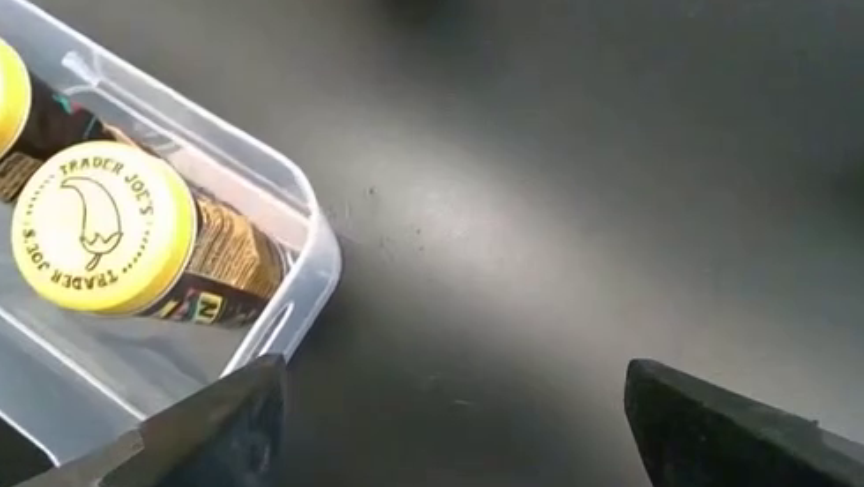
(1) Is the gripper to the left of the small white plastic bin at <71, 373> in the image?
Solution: No.
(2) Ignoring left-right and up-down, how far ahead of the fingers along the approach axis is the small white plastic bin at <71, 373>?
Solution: 5.5 inches.
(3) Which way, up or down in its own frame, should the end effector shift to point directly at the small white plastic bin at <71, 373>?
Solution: Down.
